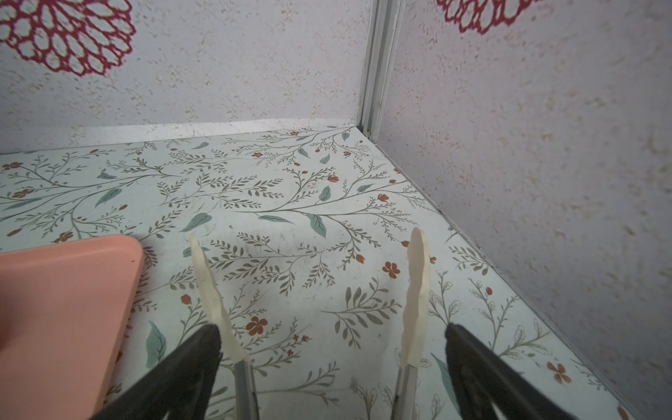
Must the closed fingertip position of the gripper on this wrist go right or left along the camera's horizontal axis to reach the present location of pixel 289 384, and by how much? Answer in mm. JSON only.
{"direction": "left", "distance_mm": 28}

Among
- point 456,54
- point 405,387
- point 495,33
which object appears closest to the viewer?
point 405,387

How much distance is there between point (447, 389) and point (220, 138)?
41.7 cm

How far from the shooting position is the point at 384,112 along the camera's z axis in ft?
1.569

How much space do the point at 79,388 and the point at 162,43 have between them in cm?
40.1

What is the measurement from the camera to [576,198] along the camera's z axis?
21.8cm

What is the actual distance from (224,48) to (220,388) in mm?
426

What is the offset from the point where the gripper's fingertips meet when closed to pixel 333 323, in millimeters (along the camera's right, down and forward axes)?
(1, 39, 93)

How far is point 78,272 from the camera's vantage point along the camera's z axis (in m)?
0.197

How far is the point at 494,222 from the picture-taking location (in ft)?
0.970

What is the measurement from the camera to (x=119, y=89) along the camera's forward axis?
1.188 ft

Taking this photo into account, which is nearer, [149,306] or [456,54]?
[149,306]

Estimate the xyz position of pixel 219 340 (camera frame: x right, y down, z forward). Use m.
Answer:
(-0.044, 0.049, 0.091)

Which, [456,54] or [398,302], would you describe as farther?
[456,54]

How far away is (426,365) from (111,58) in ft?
1.721

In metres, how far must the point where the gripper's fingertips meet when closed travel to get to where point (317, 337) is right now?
0.096

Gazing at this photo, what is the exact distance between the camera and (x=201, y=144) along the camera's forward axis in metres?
0.374

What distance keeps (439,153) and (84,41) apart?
1.726 ft

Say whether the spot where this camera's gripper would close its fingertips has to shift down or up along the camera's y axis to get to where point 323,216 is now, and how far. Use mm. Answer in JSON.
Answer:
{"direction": "up", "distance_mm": 37}

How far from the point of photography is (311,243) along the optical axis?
245mm

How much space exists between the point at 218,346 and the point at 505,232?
1.048 ft

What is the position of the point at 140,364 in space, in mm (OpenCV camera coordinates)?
(-130, 100, 157)

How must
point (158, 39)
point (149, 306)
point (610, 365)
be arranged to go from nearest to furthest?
point (149, 306) → point (610, 365) → point (158, 39)

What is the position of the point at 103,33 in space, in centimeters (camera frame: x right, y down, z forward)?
(-31.8, -22.0, 32.3)

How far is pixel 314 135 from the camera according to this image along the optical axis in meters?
0.429

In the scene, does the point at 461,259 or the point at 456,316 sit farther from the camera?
the point at 461,259

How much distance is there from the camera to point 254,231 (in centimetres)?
25.1
